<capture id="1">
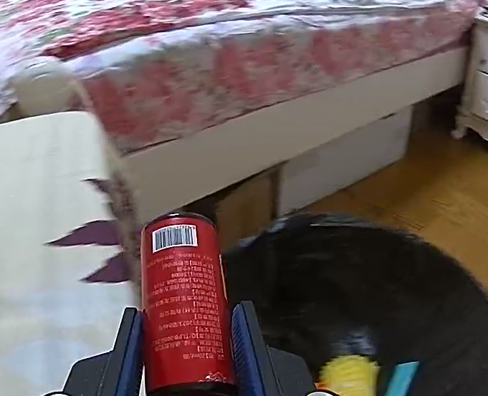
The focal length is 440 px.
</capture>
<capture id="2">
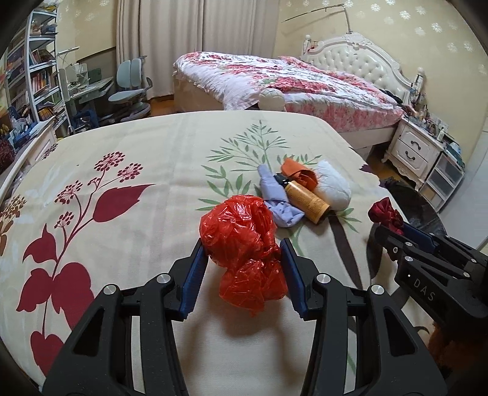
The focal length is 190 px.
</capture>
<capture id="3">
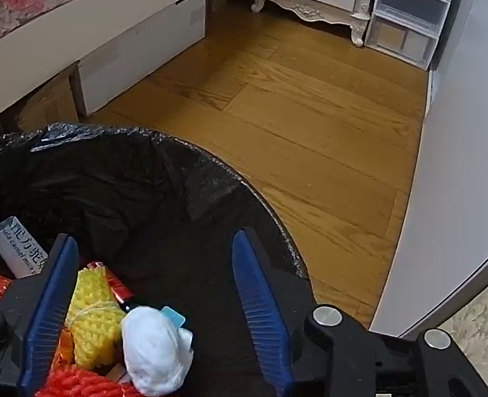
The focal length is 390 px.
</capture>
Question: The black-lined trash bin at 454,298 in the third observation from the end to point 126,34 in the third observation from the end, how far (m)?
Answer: about 0.660 meters

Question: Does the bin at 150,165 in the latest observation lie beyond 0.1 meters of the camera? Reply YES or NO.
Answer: YES

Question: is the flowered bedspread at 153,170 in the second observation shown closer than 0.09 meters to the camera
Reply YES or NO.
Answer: NO

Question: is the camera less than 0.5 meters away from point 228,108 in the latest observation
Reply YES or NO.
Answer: NO

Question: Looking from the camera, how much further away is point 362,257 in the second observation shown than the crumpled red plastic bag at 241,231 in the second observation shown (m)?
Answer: about 0.056 meters

